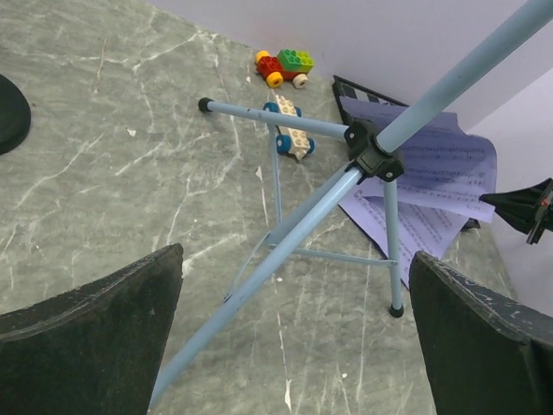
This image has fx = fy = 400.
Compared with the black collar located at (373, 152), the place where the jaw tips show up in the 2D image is lower.
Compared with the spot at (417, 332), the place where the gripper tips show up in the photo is higher.
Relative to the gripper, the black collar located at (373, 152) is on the right.
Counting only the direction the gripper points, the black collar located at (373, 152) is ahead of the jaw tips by 16.5 centimetres.
